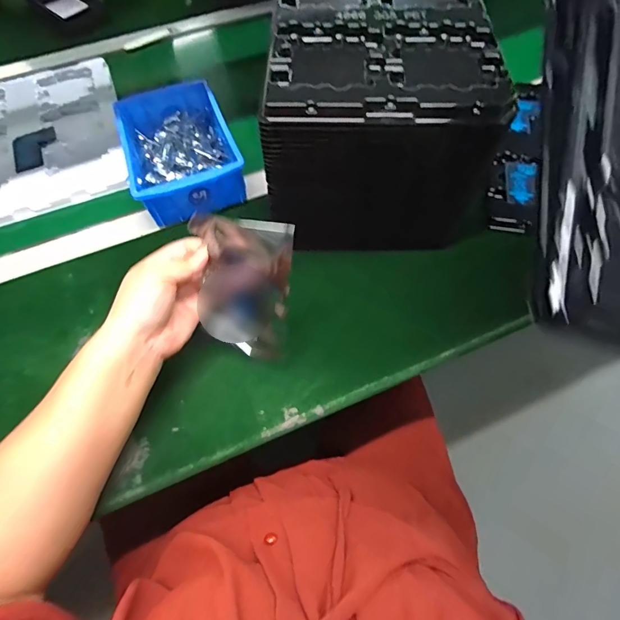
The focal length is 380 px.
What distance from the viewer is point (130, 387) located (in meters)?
0.304

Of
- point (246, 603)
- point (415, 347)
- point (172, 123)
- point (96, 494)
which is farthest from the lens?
point (172, 123)

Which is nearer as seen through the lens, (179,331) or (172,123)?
(179,331)

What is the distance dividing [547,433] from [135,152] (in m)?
0.945

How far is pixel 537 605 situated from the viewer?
2.228ft

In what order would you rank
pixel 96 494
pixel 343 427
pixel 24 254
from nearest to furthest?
pixel 96 494, pixel 24 254, pixel 343 427

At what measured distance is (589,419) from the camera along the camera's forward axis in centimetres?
74.1

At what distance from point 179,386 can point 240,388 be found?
64mm

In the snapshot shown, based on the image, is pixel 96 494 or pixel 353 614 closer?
pixel 353 614

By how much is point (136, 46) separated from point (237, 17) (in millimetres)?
207

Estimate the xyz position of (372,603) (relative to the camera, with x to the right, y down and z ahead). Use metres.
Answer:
(0.040, 0.189, 0.242)

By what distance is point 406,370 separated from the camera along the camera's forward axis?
377 mm

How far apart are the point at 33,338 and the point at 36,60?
619 mm

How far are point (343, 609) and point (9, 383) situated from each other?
398 mm

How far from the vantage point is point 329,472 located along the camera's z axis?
44.0cm

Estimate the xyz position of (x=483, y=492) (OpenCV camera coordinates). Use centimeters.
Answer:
(41.4, 43.7, 89.8)

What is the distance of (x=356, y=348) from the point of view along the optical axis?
0.396 meters

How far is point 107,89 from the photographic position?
2.036 ft

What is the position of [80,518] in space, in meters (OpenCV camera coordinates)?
(-0.181, 0.164, 0.296)

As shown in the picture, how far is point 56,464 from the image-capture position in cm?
27.4

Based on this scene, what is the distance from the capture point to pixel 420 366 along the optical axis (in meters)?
0.380

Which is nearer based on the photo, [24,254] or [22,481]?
[22,481]

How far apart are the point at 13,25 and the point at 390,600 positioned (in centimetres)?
112.0
